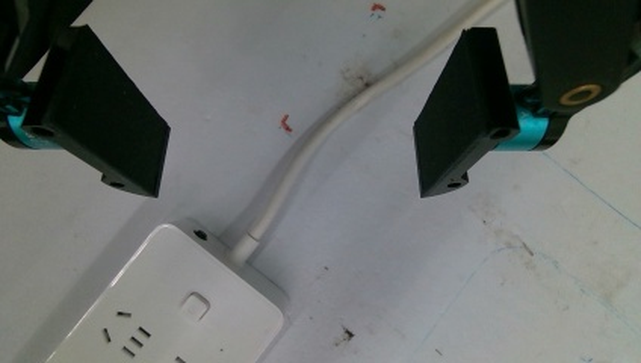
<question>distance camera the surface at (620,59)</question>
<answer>5.5 centimeters</answer>
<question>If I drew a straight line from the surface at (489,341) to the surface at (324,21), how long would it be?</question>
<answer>22.7 centimeters</answer>
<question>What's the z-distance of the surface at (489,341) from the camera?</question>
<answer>20.4 centimeters</answer>
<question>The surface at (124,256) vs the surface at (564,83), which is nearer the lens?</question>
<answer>the surface at (564,83)</answer>
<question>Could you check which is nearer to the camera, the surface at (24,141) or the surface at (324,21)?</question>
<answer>the surface at (24,141)</answer>
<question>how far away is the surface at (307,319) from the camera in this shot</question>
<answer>20.1 centimeters</answer>
